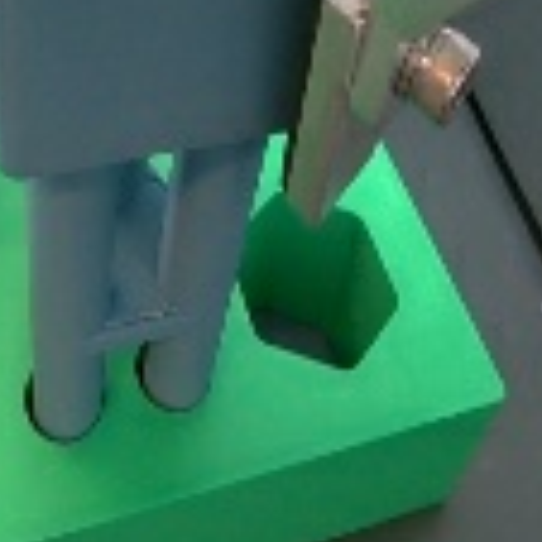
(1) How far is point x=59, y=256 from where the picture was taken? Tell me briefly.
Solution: Relative to the camera, point x=59, y=256 sits at a depth of 15.4 centimetres.
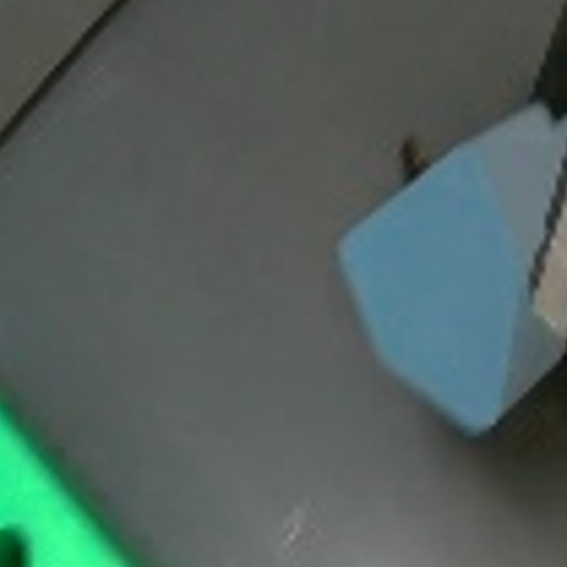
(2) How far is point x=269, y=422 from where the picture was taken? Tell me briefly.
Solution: Relative to the camera, point x=269, y=422 sits at a depth of 37.6 centimetres.
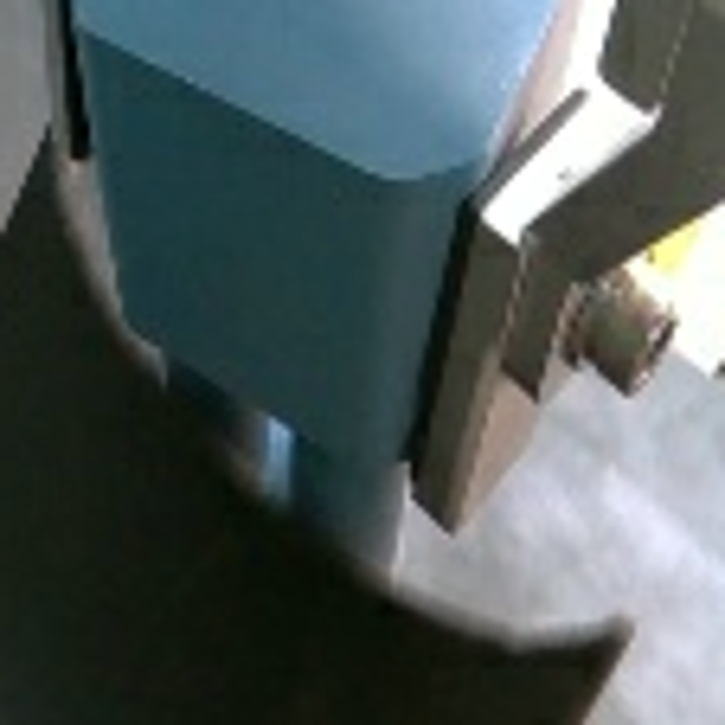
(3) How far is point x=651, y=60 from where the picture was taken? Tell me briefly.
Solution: Relative to the camera, point x=651, y=60 sits at a depth of 13.7 centimetres.
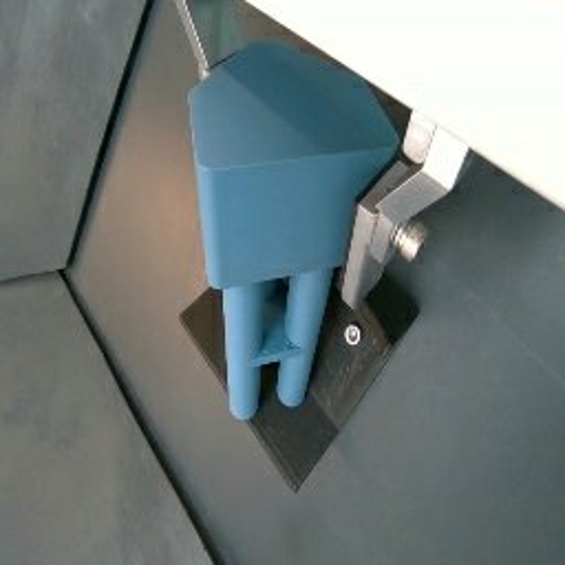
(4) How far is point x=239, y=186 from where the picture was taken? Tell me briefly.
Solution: Relative to the camera, point x=239, y=186 sits at a depth of 11.0 centimetres.
